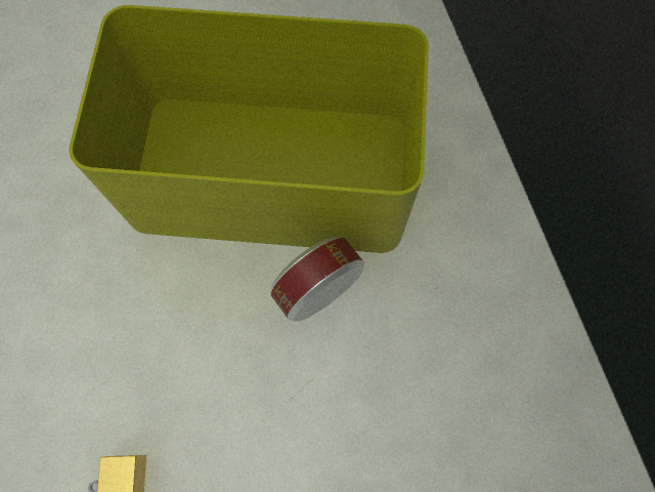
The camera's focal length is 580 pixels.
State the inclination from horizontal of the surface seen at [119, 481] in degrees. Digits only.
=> 0
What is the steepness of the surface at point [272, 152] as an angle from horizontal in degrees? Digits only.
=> 0
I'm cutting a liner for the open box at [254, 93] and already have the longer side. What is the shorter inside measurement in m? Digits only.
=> 0.152
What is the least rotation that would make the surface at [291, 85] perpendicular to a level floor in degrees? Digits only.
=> 0
